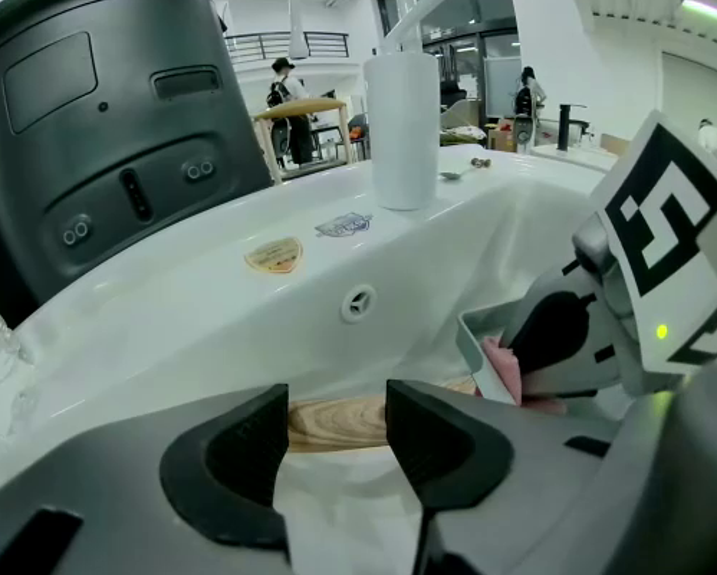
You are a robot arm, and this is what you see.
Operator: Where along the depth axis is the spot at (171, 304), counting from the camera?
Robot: 10.4 cm
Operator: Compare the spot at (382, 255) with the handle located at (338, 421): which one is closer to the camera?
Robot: The handle located at (338, 421)
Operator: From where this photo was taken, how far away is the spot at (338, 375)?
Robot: 15.6 cm
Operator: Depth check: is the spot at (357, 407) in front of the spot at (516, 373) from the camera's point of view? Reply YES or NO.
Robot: YES
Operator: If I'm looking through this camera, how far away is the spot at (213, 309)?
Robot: 10.1 cm
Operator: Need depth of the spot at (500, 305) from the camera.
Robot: 19.7 cm
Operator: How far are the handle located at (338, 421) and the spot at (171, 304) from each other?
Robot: 11.8 cm
